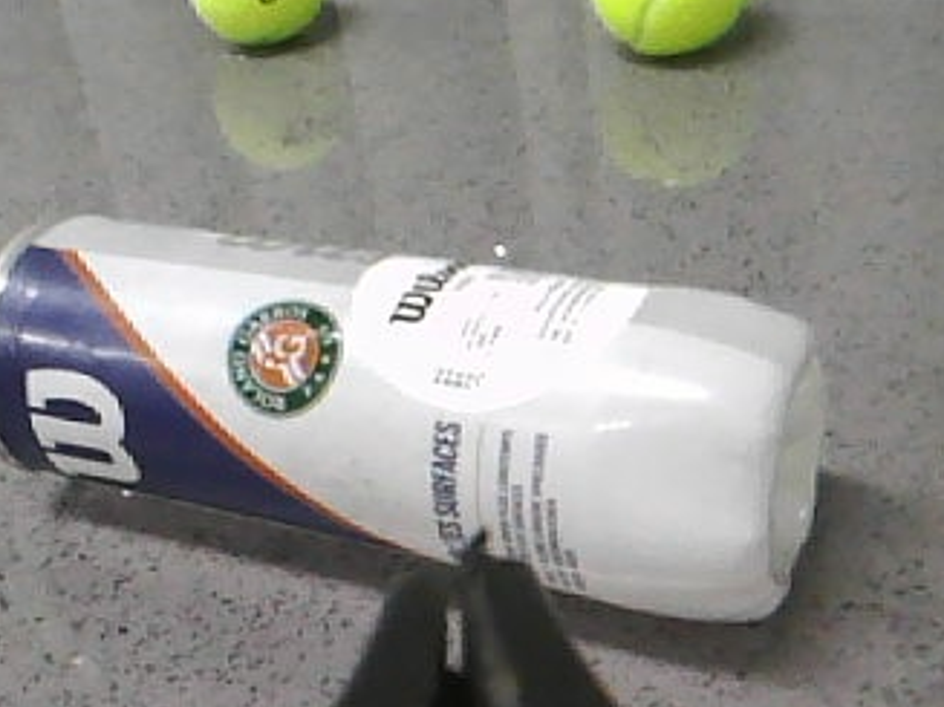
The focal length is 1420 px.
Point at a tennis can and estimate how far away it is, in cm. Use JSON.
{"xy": [625, 434], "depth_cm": 30.1}
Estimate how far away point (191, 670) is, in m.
0.342
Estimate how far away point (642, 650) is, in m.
0.329
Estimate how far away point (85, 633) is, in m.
0.357
